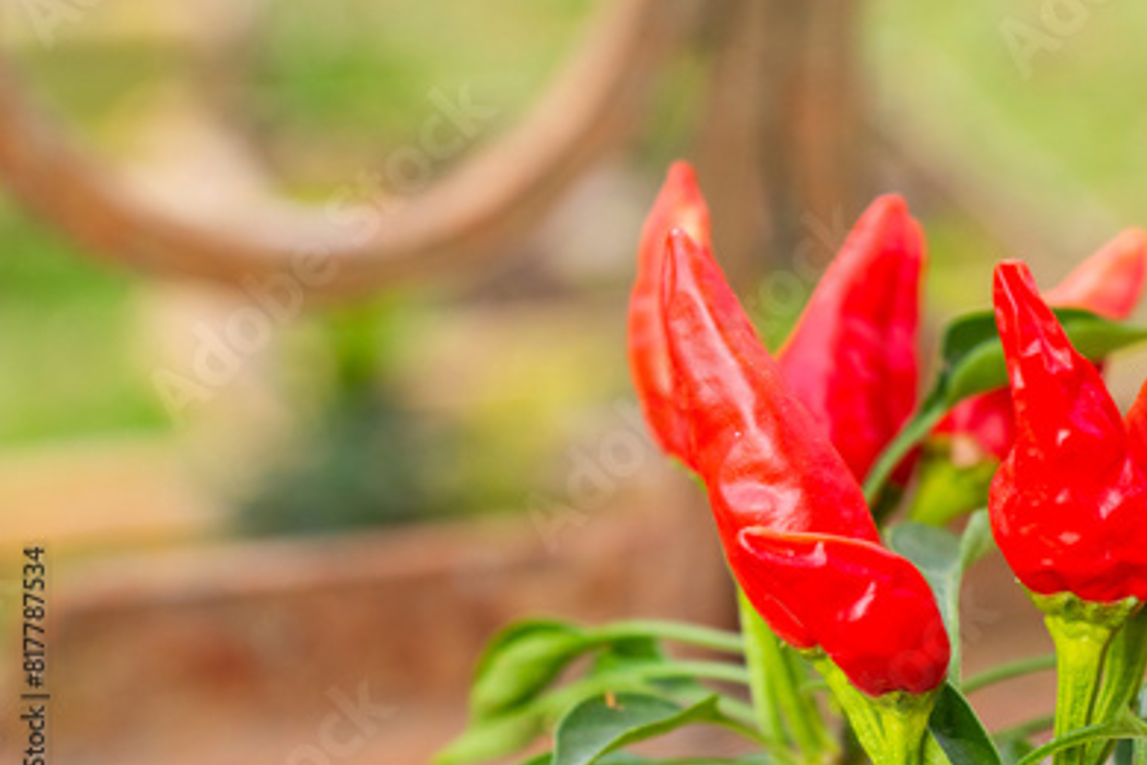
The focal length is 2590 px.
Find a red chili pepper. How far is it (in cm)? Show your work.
Position in the image: (789, 498)
Opposite edges: (672, 233), (901, 687)
Apparent size = sqrt((901 - 672)**2 + (687 - 233)**2) = 508 px
True size ~ 4.8 cm
Depth = focal length * true size / apparent size = 2590 * 4.8 / 508 = 24.5 cm
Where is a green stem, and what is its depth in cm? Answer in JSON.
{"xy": [786, 710], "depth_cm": 27.5}
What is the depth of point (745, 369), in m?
0.252
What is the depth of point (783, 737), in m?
0.279
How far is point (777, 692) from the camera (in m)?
0.277
